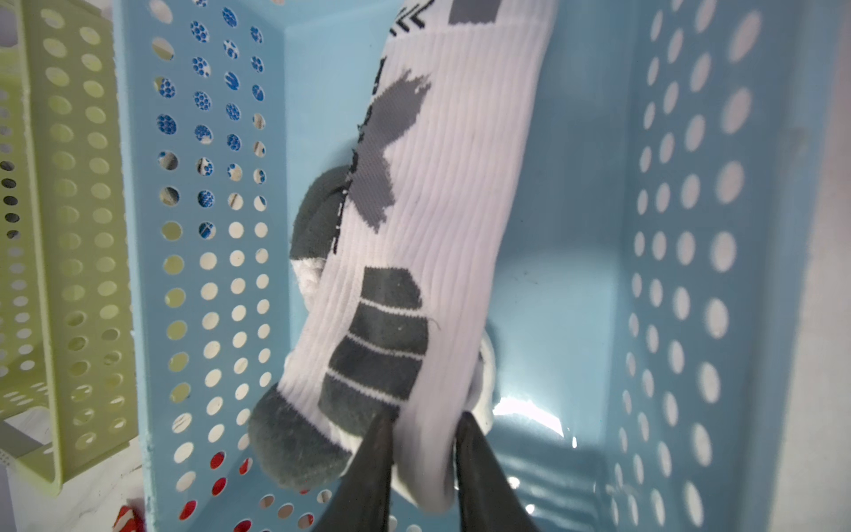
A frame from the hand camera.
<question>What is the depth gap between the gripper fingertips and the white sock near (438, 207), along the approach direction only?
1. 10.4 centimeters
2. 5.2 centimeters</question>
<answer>2</answer>
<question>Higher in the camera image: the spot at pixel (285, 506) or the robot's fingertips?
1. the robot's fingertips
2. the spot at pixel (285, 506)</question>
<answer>1</answer>
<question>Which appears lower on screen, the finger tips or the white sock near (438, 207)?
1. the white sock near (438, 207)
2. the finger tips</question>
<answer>2</answer>
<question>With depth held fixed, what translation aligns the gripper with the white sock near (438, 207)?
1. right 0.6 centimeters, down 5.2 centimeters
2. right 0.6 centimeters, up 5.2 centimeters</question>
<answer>2</answer>
